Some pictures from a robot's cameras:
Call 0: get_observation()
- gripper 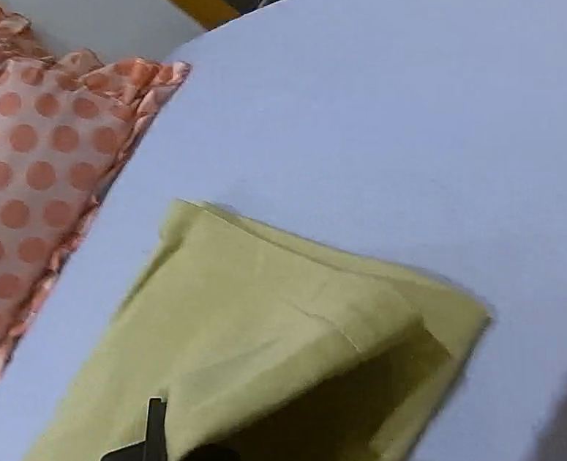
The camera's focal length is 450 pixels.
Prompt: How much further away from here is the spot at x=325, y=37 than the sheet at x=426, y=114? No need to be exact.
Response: 10 cm.

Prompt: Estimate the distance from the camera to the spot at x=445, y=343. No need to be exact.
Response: 11 cm.

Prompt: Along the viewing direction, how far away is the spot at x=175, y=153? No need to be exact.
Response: 34 cm.

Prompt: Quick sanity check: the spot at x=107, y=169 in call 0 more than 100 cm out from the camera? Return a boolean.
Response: False

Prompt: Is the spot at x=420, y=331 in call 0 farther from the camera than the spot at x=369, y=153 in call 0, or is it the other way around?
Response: The spot at x=369, y=153 in call 0.

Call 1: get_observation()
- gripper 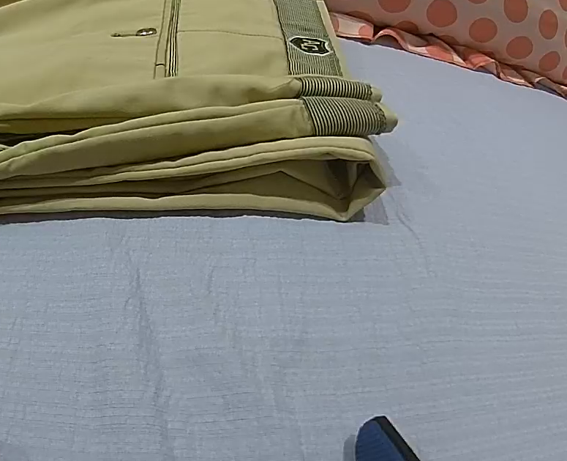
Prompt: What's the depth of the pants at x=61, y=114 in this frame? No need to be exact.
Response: 14 cm.

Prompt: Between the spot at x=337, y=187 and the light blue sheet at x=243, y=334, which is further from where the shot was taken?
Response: The spot at x=337, y=187.

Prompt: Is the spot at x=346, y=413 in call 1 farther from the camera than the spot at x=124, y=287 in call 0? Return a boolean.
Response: False

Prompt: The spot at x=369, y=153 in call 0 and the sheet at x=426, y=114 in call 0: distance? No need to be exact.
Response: 3 cm.

